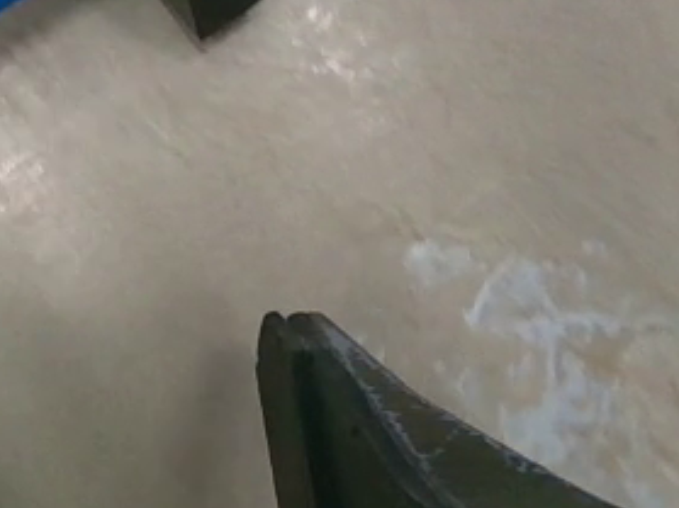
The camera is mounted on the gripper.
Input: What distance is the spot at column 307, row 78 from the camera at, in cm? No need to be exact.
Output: 17 cm
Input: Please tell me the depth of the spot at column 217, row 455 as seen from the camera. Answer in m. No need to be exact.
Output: 0.17 m
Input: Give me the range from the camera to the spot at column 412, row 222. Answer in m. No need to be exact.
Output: 0.18 m
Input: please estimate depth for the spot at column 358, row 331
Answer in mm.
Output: 174 mm
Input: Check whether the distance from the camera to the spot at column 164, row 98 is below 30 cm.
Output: yes
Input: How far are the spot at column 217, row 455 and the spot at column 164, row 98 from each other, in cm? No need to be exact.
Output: 6 cm
